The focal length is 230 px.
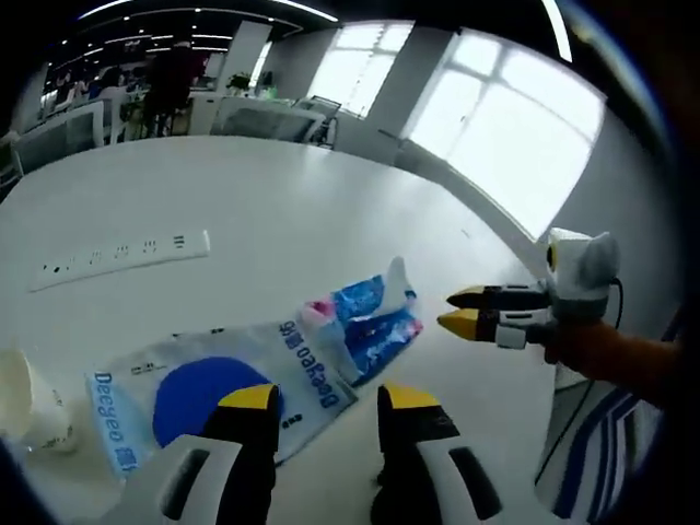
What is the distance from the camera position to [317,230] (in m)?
0.258

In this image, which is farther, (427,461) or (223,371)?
(223,371)

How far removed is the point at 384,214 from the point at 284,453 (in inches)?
12.50

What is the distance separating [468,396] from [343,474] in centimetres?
18.7

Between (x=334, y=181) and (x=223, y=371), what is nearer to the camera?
(x=223, y=371)

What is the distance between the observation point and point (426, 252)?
0.333 meters

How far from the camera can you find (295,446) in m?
0.141

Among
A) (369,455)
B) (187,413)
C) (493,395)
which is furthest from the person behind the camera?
(493,395)

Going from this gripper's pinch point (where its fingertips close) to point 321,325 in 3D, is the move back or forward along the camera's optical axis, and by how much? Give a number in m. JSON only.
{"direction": "forward", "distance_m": 0.067}

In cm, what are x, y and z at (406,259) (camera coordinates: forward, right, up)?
(30.2, 8.8, 2.3)

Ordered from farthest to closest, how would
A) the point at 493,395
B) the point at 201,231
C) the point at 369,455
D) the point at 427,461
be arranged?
the point at 493,395
the point at 201,231
the point at 369,455
the point at 427,461

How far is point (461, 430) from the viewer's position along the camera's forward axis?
20.6 centimetres

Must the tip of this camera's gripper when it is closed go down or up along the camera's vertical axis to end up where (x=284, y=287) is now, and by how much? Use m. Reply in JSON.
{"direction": "up", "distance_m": 0.041}

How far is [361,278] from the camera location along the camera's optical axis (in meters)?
0.250

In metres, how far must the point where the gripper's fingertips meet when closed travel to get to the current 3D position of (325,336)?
0.067

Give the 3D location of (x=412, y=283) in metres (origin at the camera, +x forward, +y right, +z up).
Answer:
(0.284, 0.091, -0.008)

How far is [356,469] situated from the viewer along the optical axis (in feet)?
0.479

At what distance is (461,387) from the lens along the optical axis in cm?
23.7

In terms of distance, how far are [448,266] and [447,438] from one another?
32.6 centimetres

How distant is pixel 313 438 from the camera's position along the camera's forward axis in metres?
0.150

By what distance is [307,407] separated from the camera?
162 millimetres

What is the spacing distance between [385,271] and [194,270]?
0.671 ft

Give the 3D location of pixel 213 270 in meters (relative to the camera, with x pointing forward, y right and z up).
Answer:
(0.182, -0.111, 0.006)

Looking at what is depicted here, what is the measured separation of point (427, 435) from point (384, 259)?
23.2 cm

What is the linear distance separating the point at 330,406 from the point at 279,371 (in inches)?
2.00

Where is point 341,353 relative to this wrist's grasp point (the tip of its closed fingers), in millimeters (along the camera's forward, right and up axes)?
(64, 3, -14)

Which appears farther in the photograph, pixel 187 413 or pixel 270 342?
pixel 270 342
